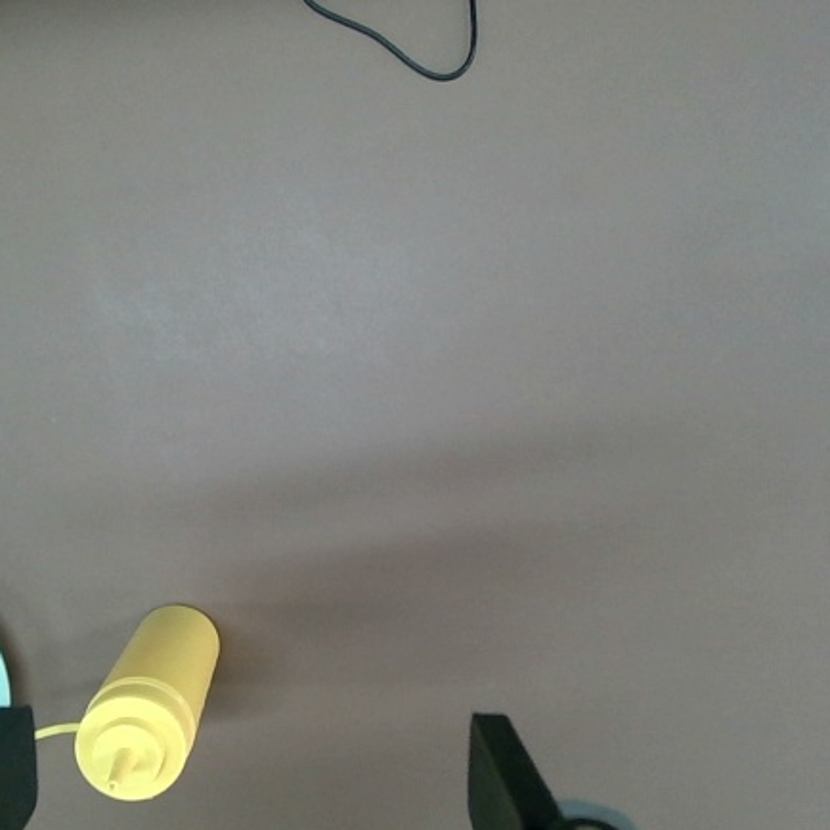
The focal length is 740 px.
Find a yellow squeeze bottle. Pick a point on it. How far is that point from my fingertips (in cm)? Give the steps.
Where the fingertips would meet: at (260, 728), depth ≈ 16.4 cm
Yellow squeeze bottle: at (140, 721), depth ≈ 40.5 cm
Ahead = object depth − fingertip depth = 40.5 − 16.4 = 24.1 cm
Right of the fingertips ≈ -8.2 cm
Down from the fingertips ≈ 8.5 cm
Distance = √(ahead² + right² + down²) = √(24.1² + (-8.2)² + 8.5²) = 26.8 cm
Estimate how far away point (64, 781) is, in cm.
58.0
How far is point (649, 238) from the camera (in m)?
0.52
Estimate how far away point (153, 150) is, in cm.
52.1
